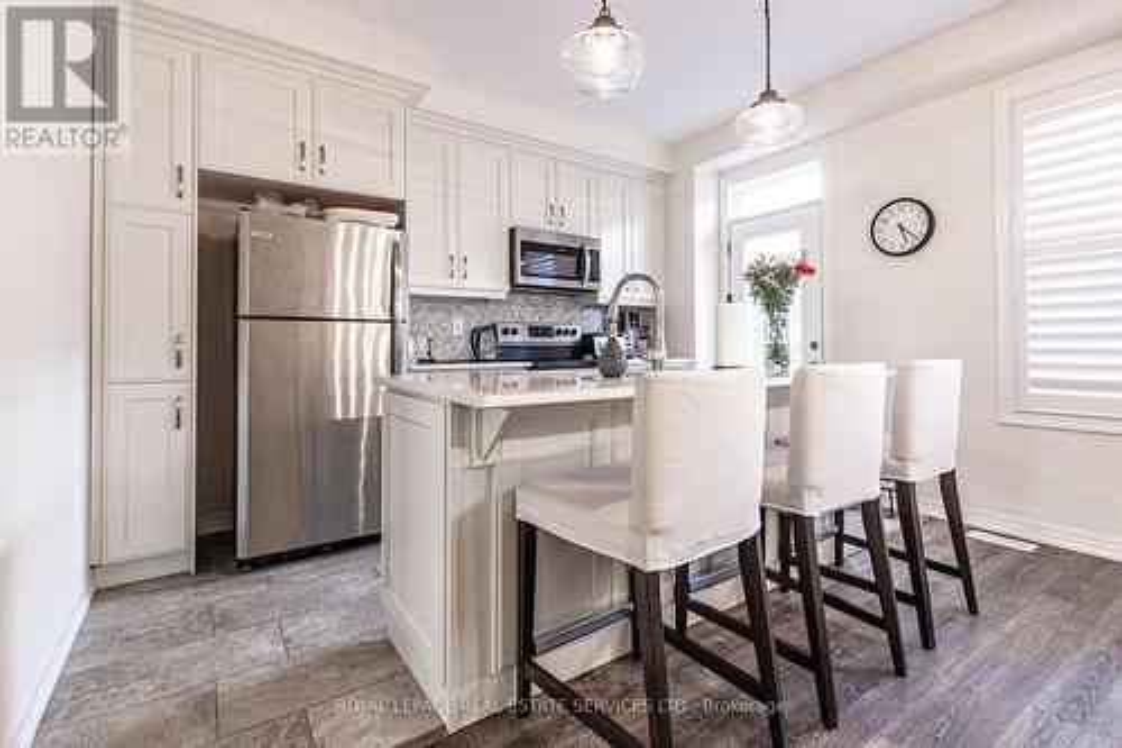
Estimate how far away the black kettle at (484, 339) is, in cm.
393.8
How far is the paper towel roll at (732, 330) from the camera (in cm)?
196.1
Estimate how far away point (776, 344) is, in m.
2.22
